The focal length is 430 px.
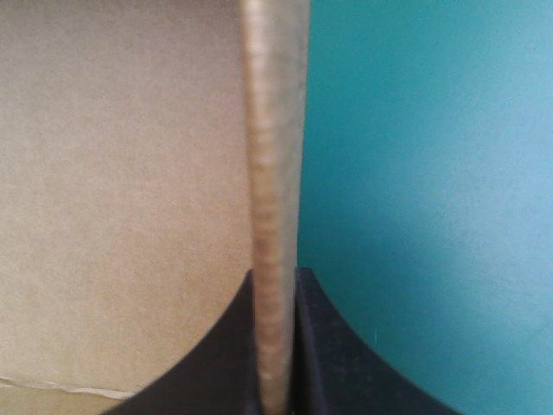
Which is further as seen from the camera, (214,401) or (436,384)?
(436,384)

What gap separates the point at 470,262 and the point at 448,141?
8.5 cm

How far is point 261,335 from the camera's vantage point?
3.34 inches

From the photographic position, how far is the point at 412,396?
0.211ft

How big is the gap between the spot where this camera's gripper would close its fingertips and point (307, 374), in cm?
4.7

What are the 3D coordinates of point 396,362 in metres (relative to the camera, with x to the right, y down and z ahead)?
(0.077, 0.111, 0.273)

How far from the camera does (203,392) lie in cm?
6.4

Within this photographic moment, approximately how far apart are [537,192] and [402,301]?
0.356ft

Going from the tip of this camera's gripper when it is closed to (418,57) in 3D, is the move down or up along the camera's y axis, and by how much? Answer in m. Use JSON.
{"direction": "up", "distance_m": 0.133}

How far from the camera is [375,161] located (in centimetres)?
32.1

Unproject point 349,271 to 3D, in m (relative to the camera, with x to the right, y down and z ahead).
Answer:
(0.052, 0.060, 0.303)

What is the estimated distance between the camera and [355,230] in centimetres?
31.1

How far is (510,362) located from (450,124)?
0.514 ft

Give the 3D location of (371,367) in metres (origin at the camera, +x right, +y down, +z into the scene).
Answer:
(0.016, 0.031, 0.073)

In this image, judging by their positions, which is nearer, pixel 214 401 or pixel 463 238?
pixel 214 401

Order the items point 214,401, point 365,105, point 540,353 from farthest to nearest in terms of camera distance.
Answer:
point 365,105, point 540,353, point 214,401

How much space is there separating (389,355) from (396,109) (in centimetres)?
17.6

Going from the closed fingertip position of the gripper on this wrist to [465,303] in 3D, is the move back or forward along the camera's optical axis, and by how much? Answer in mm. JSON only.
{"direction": "forward", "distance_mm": 144}

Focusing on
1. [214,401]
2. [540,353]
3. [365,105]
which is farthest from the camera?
[365,105]

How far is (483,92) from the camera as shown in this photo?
0.302 meters

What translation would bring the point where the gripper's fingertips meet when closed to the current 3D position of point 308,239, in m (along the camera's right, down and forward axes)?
(0.024, 0.007, 0.201)

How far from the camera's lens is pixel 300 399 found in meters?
0.088

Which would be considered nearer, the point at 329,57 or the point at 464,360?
the point at 464,360

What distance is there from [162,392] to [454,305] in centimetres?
24.6

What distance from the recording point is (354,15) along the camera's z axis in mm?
370

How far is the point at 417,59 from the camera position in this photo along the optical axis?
332 millimetres

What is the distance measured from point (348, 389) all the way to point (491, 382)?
231 millimetres
